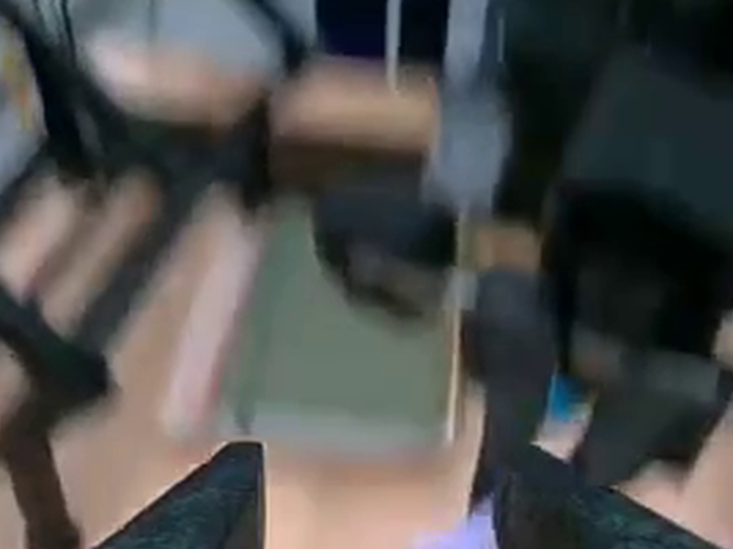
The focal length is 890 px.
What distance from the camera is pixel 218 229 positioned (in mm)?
623

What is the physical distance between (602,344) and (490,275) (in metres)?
0.037

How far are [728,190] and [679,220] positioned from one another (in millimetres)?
13

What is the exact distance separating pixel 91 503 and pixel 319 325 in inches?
6.27

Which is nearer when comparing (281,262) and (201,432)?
(201,432)

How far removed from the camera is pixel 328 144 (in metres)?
0.677

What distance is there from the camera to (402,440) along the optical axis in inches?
17.91

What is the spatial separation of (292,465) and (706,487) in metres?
0.218

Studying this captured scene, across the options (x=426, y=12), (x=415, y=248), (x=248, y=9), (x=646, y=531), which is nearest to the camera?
(x=646, y=531)

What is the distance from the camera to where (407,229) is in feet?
0.875

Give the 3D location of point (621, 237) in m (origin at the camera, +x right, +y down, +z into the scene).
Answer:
(0.069, -0.010, 0.249)

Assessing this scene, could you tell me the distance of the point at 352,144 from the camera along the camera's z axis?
677 mm

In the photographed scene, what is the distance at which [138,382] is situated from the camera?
0.515 metres

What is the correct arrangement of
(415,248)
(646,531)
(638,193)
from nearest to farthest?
(646,531), (638,193), (415,248)

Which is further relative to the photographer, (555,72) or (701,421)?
(555,72)

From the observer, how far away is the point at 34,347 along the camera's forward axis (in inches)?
12.64

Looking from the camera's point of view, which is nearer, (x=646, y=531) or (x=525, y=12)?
(x=646, y=531)

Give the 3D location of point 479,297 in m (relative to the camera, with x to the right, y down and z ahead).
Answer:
(0.032, 0.007, 0.257)

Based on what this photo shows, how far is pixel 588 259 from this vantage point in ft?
0.838

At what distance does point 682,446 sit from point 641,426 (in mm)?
19

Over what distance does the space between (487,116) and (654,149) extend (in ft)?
1.596

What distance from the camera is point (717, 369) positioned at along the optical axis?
0.243 meters

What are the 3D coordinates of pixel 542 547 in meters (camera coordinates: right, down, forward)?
(0.018, 0.028, 0.090)
